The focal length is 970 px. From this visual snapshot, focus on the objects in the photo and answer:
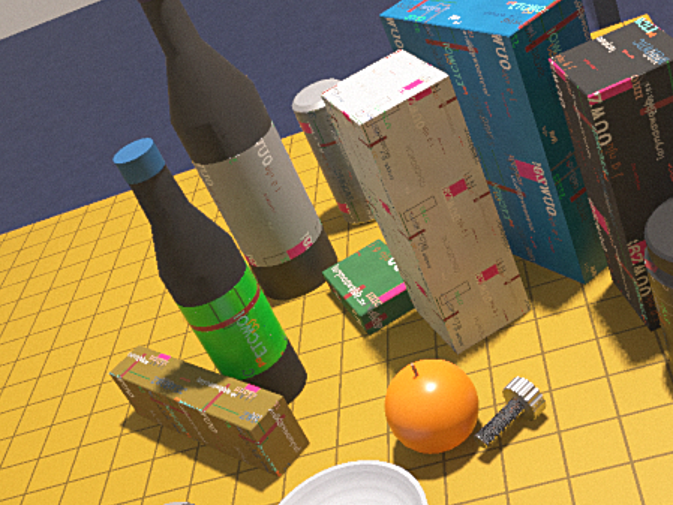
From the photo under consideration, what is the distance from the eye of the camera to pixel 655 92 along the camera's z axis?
572mm

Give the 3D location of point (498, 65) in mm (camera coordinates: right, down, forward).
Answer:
(109, -126, 651)

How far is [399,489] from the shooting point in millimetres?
620

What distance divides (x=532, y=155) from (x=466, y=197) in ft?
0.193

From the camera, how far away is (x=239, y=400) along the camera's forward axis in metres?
0.697

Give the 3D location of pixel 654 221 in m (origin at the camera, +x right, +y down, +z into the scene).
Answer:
(0.195, -0.019, 0.587)

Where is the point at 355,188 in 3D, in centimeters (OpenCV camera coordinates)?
(1.8, -6.0, 90.2)

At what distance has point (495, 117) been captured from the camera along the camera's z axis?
2.275 ft

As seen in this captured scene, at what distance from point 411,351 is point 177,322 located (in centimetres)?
26.8

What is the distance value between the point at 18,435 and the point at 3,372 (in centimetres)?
11.9

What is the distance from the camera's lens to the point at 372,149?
2.064 ft

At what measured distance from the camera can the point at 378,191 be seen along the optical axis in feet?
2.212

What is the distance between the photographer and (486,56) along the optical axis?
2.154 ft

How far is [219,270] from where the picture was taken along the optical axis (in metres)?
0.689

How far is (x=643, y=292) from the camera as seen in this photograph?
646 mm
